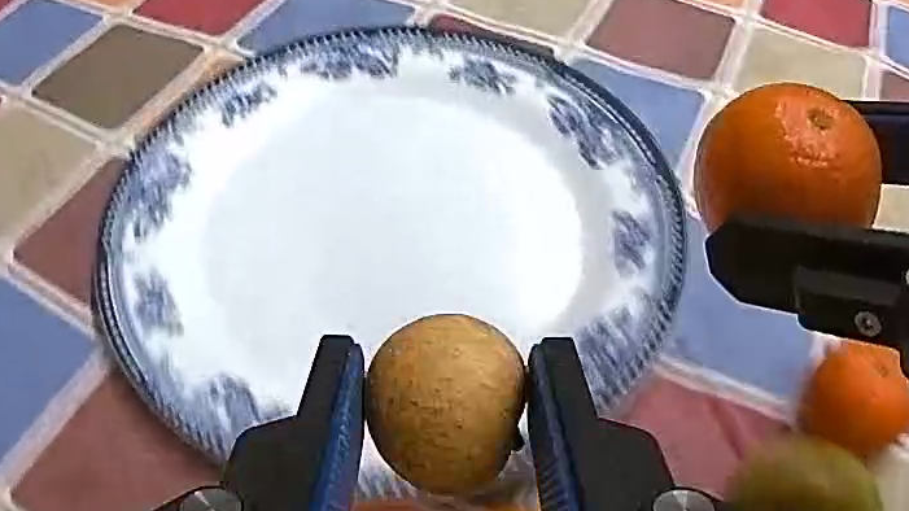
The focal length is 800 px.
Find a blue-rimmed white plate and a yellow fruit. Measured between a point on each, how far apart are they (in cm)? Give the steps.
Blue-rimmed white plate: pixel (371, 182), depth ≈ 31.8 cm
Yellow fruit: pixel (450, 375), depth ≈ 10.8 cm
Gap across the image ≈ 3.7 cm
Depth gap = 31.8 − 10.8 = 21.0 cm
Straight-line distance = √(gap across the image² + depth gap²) = √(3.7² + 21.0²) = 21.3 cm
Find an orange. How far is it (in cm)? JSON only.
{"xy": [789, 152], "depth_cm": 14.2}
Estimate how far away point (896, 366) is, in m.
0.222
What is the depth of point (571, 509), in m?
0.079
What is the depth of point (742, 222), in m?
0.138
